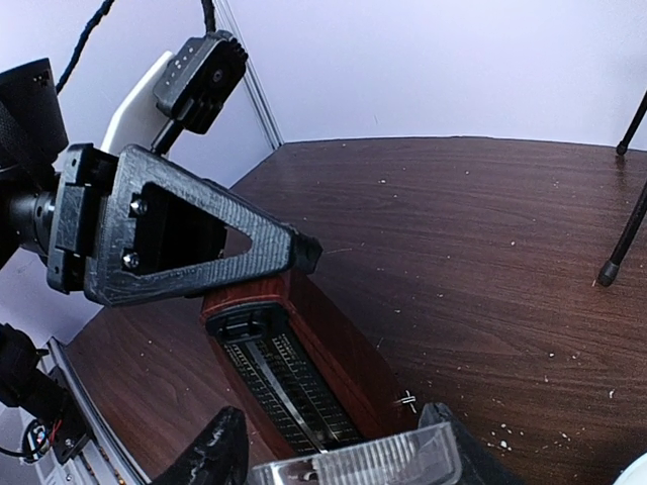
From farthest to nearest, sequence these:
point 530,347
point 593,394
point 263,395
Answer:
1. point 530,347
2. point 593,394
3. point 263,395

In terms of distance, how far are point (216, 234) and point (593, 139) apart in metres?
0.615

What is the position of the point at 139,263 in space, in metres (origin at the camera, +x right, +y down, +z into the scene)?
(-0.074, 0.009, 0.120)

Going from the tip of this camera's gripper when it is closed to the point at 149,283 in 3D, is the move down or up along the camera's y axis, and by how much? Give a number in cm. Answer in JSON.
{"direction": "up", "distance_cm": 3.8}

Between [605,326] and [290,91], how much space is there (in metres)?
0.779

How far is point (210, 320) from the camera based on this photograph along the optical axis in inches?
4.77

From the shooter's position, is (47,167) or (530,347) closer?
(47,167)

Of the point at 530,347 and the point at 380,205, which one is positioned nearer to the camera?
the point at 530,347

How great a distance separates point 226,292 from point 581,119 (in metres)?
0.618

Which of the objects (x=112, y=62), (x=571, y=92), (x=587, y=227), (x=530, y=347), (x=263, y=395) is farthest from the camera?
(x=112, y=62)

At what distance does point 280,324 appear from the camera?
12.2 cm

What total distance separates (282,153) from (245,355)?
736mm

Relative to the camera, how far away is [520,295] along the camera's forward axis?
0.305 metres

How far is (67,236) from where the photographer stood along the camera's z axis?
11.1 cm

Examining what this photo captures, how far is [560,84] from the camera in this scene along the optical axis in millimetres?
442

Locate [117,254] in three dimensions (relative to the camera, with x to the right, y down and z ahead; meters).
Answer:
(-0.081, 0.005, 0.116)

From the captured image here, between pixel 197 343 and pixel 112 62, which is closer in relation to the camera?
pixel 197 343

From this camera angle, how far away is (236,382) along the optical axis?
0.459 ft

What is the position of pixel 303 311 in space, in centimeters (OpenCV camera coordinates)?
(-0.9, 2.7, 12.8)

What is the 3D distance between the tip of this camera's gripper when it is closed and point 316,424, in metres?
0.070

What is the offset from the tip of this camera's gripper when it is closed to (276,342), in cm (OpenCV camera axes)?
(-2.1, -1.6, 3.3)

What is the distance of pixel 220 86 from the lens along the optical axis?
6.57 inches

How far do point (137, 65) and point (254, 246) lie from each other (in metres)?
0.677

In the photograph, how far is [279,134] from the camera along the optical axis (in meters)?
0.891

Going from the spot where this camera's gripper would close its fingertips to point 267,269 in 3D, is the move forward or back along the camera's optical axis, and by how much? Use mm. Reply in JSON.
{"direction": "forward", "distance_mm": 30}

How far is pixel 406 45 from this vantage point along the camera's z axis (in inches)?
22.01

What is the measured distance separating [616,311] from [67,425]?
2.115ft
